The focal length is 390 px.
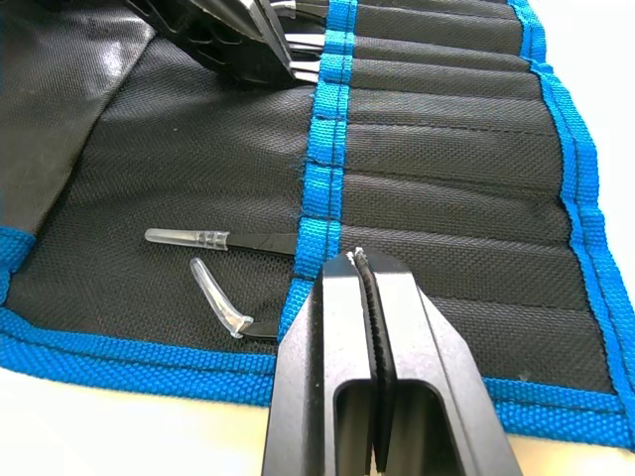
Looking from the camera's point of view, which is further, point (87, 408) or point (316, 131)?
point (316, 131)

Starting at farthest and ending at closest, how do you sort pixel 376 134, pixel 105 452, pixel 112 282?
pixel 376 134, pixel 112 282, pixel 105 452

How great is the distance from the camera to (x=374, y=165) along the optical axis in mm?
132

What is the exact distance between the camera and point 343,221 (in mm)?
122

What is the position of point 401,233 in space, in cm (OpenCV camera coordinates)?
(2.7, -0.1, 12.2)

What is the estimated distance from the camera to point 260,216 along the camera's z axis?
4.94 inches

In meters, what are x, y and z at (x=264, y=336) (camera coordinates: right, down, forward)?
(-0.014, 0.027, 0.105)

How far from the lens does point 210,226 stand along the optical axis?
124 millimetres

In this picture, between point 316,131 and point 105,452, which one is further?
point 316,131

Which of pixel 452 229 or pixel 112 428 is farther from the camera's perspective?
pixel 452 229

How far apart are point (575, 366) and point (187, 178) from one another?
12.7 cm

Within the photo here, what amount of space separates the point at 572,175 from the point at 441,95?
5.8 centimetres

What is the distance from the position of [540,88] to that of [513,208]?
68 mm

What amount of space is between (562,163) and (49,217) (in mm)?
173

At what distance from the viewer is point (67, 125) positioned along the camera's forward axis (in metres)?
0.145

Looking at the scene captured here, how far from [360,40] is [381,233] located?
0.099 metres

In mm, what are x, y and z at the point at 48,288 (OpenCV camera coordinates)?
(-78, 15, 114)

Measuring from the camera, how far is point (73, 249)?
0.396 ft

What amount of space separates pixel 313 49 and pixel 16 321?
0.473 ft

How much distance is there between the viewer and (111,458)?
0.094 m

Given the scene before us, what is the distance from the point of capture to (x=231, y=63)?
14.8 centimetres

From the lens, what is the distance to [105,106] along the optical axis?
15.2 centimetres

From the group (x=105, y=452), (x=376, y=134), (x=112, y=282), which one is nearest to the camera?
(x=105, y=452)
